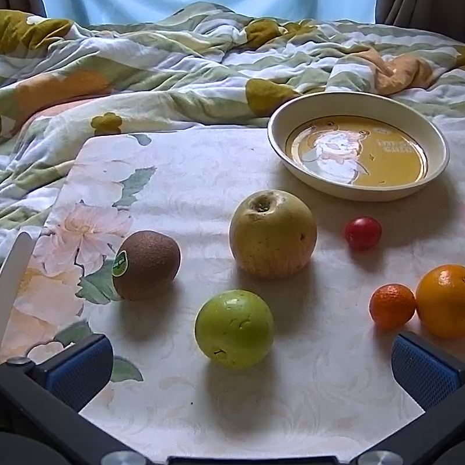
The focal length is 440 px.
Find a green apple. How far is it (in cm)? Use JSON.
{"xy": [234, 327], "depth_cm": 26.7}
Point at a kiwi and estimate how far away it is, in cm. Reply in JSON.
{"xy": [147, 265], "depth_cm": 32.0}
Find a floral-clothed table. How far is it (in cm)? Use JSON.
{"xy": [310, 391], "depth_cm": 28.0}
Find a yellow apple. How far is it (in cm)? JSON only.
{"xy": [272, 234], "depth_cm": 31.8}
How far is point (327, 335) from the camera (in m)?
0.31
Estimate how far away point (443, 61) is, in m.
1.05
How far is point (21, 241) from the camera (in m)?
0.34
